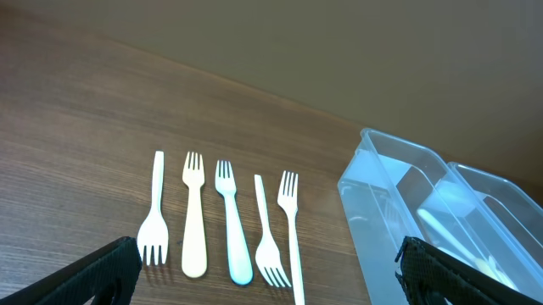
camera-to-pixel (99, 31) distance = 52.7 cm.
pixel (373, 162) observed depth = 33.0 cm.
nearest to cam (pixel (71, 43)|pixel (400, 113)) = Pixel (71, 43).
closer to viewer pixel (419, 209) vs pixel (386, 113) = Pixel (419, 209).
